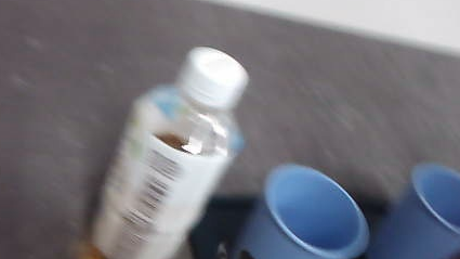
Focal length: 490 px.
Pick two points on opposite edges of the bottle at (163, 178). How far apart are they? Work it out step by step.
True size ~ 6.1 cm
Opposite edges: (118, 152), (205, 204)
Apparent size = sqrt((205 - 118)**2 + (204 - 152)**2) = 101 px
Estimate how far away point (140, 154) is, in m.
0.269
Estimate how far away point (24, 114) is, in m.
0.466
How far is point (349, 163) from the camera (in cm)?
62.5
